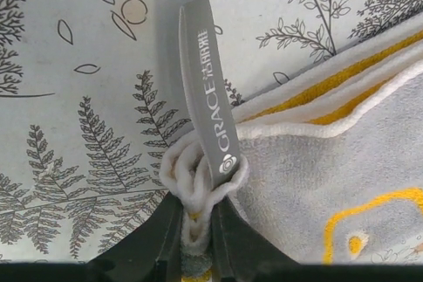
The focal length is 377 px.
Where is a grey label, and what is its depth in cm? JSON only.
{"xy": [205, 79], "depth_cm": 11.8}
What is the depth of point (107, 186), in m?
0.139
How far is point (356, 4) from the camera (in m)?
0.127
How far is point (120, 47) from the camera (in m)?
0.108
